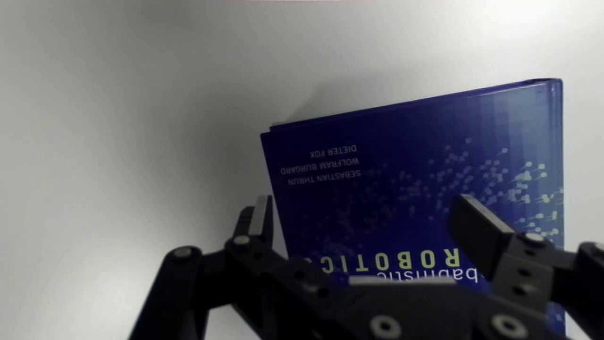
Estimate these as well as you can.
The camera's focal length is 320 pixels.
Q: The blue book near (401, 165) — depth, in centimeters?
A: About 23.9 cm from the camera.
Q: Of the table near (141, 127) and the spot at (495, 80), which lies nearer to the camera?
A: That would be the spot at (495, 80).
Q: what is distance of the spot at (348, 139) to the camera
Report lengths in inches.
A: Approximately 9.5 in.
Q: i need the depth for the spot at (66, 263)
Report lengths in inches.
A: The depth is 15.2 in.
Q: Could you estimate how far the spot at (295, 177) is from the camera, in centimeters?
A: The depth is 25.9 cm.
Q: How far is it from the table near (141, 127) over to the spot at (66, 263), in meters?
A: Approximately 0.205 m.
